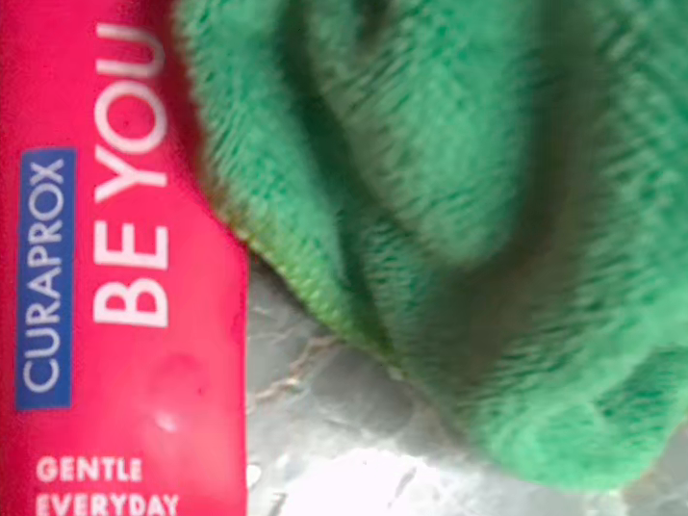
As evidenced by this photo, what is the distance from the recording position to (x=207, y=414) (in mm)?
77

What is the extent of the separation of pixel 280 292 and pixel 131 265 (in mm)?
37

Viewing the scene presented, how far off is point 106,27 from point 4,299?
1.42 inches

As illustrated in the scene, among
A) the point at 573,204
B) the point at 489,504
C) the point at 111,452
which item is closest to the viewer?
the point at 111,452

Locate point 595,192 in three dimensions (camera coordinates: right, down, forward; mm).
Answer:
(25, -6, 86)

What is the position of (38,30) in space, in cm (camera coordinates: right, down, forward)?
(-4.0, -2.8, 8.3)

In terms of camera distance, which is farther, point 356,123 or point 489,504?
point 489,504

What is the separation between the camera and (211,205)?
86mm

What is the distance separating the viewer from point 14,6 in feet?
0.276

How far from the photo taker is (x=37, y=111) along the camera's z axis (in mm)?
79

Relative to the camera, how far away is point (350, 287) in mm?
100

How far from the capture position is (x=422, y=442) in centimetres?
11.7

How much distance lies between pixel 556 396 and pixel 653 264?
18 millimetres

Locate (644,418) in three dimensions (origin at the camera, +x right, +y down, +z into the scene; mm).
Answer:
(42, 24, 114)

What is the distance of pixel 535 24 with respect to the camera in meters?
0.081

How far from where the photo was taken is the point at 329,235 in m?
0.095

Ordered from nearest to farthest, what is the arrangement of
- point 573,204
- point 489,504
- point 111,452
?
point 111,452, point 573,204, point 489,504

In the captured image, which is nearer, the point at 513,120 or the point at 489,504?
the point at 513,120

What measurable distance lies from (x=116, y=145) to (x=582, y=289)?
0.188 feet

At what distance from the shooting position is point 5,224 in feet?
0.247

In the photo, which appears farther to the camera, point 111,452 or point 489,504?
point 489,504
